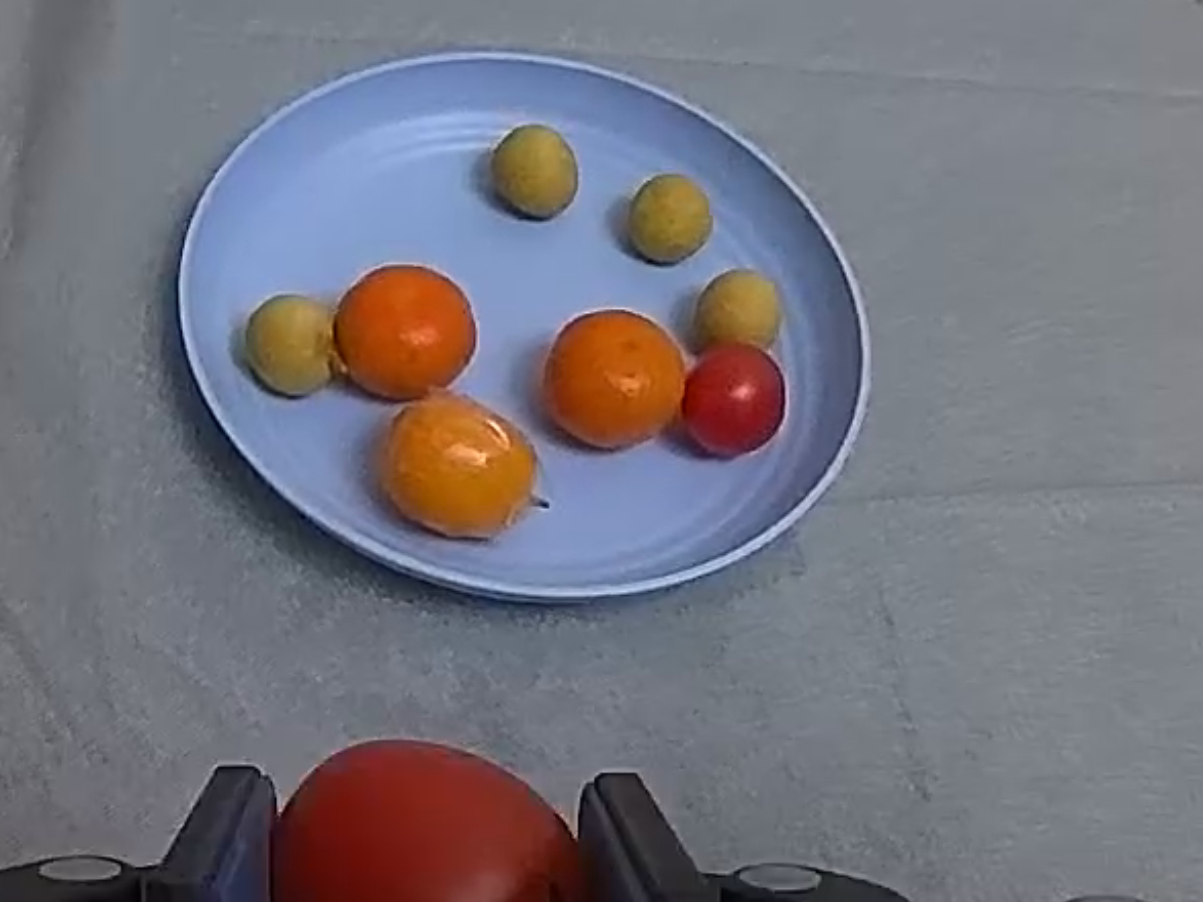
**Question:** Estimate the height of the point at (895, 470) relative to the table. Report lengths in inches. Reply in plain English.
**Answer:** Measured up from the table, the point at (895, 470) is at 0.0 in.

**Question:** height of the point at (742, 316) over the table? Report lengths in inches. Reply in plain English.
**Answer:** Relative to the table, the height of the point at (742, 316) is 0.9 in.

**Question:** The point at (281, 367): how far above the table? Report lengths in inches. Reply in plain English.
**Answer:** Relative to the table, the height of the point at (281, 367) is 1.0 in.

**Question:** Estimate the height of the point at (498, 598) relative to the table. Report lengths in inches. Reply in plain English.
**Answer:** Relative to the table, the height of the point at (498, 598) is 0.8 in.

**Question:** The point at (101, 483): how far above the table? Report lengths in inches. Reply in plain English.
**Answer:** The point at (101, 483) is 0.9 in above the table.

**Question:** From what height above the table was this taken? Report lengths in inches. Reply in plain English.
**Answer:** The lens's height over the table is 14.4 in.

